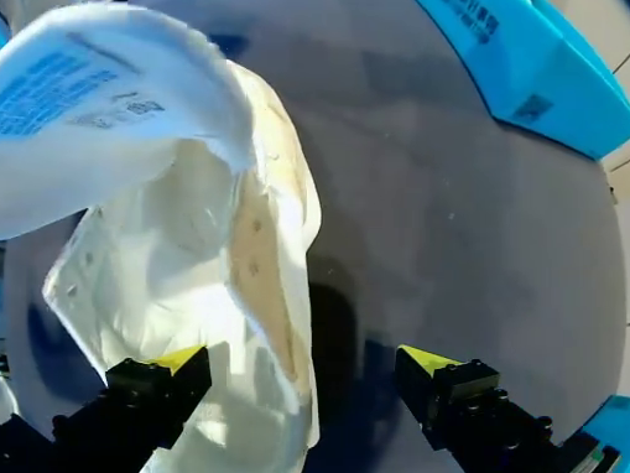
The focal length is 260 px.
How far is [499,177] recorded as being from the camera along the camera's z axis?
201 mm

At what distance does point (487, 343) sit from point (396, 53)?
305 mm

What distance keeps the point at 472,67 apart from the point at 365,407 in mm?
375

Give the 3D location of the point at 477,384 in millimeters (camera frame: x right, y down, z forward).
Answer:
(51, 44, 59)

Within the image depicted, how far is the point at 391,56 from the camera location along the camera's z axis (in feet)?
0.767

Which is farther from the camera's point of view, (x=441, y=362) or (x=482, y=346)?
(x=482, y=346)

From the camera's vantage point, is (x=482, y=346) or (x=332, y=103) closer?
(x=482, y=346)

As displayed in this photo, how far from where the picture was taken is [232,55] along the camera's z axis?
8.95 inches

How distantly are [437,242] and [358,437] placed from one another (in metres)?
0.157

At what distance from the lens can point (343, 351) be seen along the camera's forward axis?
0.162m

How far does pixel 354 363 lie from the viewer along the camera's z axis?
0.160m

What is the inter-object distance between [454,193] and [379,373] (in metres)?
0.152

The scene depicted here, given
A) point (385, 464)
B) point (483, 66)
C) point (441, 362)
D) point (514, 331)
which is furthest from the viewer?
point (483, 66)

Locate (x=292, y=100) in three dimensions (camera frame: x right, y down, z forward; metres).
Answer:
(-0.018, -0.121, 0.209)

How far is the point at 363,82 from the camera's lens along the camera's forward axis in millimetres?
219

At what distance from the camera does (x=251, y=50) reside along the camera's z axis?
0.229 meters

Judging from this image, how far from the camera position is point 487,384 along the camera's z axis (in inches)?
2.34
